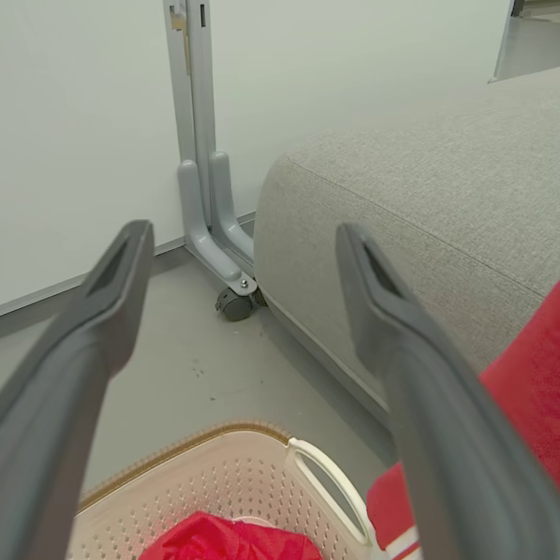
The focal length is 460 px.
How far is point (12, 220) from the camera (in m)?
0.705
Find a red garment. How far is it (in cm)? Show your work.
Location: (208, 538)
Edges: (159, 537), (307, 537)
Size in pixels = 307 − 159 = 148 px
Real size ≈ 14.7 cm
Depth = focal length × real size ÷ size in pixels = 460 × 14.7 ÷ 148 = 45.7 cm
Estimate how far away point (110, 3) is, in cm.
66.2
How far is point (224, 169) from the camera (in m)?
0.876
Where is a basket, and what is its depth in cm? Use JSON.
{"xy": [233, 473], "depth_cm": 48.1}
